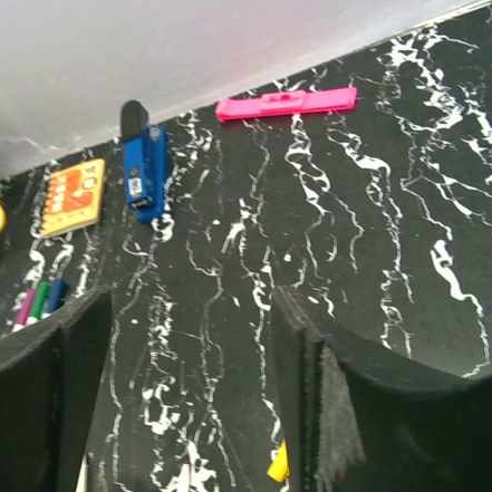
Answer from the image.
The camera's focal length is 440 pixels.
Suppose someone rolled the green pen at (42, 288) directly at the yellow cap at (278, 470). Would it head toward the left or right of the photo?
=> right
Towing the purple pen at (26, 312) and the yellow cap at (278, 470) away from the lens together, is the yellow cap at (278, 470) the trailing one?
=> yes
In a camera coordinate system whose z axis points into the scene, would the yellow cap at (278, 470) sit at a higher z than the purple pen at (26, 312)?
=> no
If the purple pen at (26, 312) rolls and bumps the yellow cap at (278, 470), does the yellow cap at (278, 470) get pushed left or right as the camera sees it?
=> right
